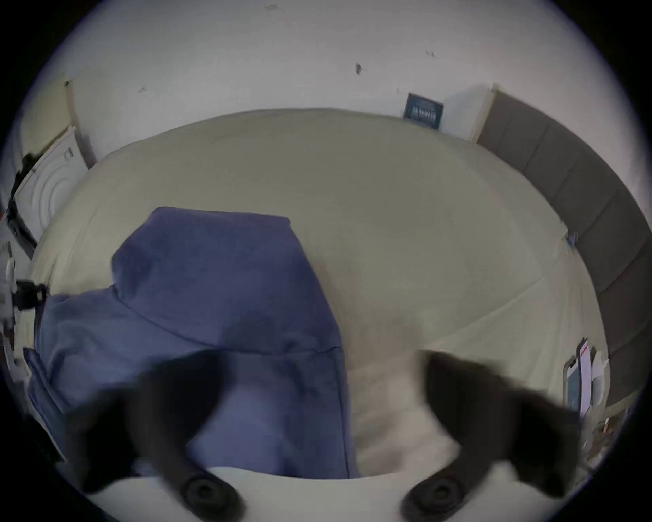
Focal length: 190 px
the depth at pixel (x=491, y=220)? 211 millimeters
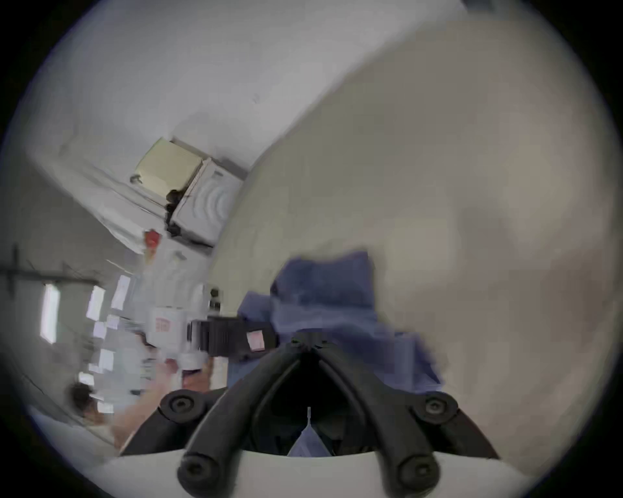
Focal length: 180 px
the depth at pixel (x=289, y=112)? 870 millimeters
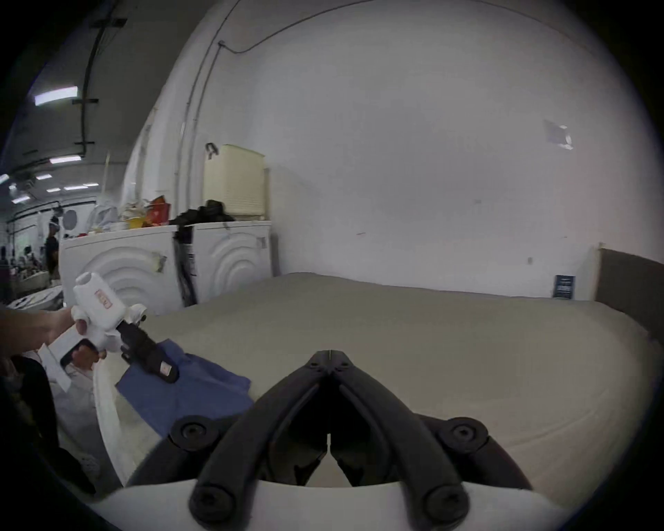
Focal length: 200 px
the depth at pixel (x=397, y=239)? 1013 millimeters
